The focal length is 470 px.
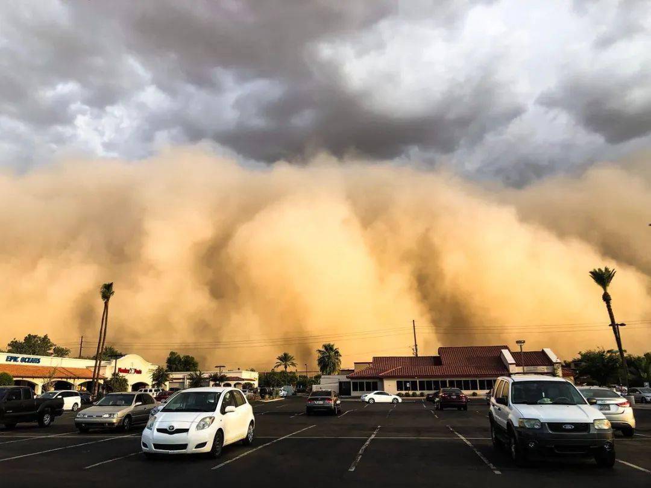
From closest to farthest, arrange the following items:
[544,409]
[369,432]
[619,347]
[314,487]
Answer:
[314,487], [544,409], [369,432], [619,347]

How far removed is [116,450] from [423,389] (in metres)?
61.6

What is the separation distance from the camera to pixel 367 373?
74.2 metres

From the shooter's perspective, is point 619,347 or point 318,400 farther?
point 619,347

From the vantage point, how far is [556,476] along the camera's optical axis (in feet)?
32.1

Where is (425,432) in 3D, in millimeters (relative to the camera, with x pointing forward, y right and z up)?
(19266, 4104, -7749)

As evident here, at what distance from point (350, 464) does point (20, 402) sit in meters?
17.9

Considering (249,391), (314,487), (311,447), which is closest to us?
(314,487)

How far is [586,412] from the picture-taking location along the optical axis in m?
10.7

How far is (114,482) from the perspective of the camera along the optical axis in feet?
31.2

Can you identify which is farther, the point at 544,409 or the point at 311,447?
the point at 311,447

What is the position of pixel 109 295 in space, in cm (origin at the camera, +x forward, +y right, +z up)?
(6166, -2845, -679)

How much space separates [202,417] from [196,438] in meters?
0.54

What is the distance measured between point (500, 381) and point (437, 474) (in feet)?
14.9

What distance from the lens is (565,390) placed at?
11.7 m

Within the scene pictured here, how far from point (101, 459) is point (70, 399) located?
27.8 meters

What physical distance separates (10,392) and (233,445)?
13.5 m

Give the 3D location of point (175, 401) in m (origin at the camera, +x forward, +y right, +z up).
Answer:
(12.92, -4.15, -4.35)

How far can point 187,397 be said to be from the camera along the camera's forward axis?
1300cm

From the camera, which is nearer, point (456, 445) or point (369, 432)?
point (456, 445)

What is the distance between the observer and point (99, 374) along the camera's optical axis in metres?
70.5

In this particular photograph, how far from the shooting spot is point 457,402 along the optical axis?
116ft

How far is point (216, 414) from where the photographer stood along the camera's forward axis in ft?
39.9
